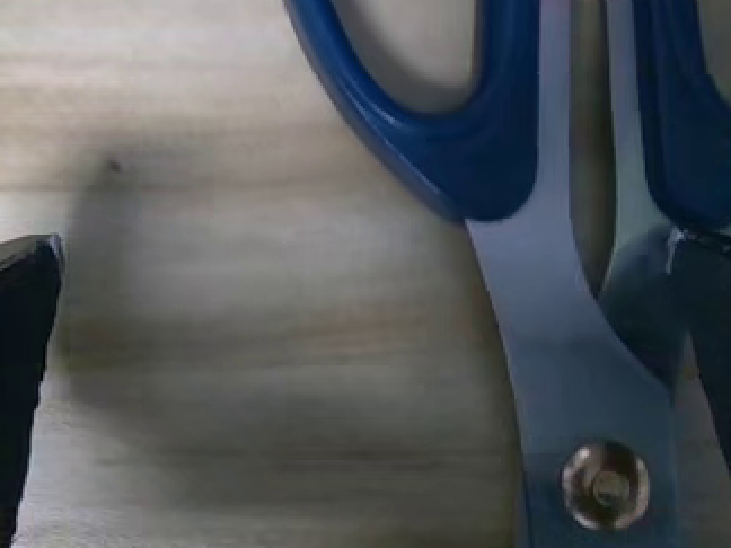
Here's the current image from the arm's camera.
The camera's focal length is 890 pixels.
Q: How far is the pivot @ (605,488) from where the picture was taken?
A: It's roughly 4.1in from the lens.
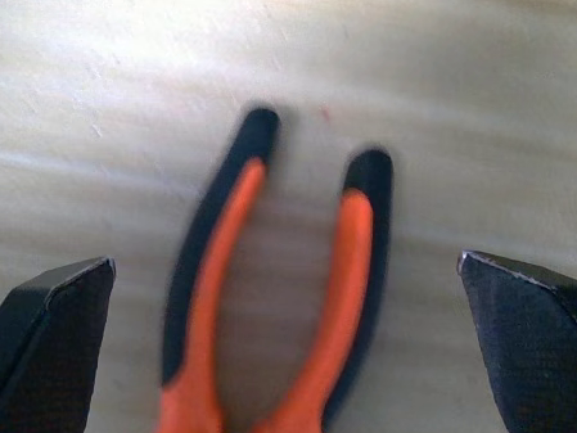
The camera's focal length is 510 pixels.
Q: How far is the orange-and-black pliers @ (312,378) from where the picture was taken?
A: It's roughly 5.0in from the lens.
